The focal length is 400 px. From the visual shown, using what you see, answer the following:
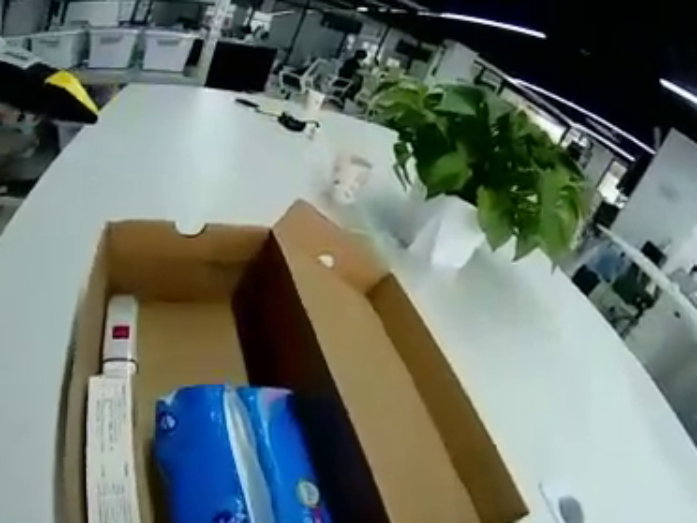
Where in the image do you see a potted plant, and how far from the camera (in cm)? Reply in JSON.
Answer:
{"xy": [476, 156], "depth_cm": 53.5}

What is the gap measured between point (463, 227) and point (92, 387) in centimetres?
55.5

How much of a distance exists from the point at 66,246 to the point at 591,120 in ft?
22.31

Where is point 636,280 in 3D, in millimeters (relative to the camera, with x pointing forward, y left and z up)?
(3346, -2981, 1)

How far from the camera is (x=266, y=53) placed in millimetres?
2351

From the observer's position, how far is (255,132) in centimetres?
98.8

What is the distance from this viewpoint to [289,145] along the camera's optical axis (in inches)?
38.06

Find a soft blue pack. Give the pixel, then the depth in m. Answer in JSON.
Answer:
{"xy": [246, 478], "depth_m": 0.181}

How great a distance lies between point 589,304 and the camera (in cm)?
87.9

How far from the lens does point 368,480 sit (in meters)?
0.18

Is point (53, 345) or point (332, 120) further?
point (332, 120)

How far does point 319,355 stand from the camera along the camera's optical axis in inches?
9.86

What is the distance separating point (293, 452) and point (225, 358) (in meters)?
0.14

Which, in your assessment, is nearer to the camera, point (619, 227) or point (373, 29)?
point (619, 227)

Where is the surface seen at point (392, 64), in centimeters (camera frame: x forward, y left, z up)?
(606.2, -73.5, 336.7)

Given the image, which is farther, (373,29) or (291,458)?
(373,29)

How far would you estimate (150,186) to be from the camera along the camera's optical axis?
0.56 metres

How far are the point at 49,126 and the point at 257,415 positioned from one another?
8.414 ft

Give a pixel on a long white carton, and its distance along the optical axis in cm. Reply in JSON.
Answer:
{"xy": [107, 471], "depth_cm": 15.1}

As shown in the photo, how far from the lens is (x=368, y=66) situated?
19.354ft
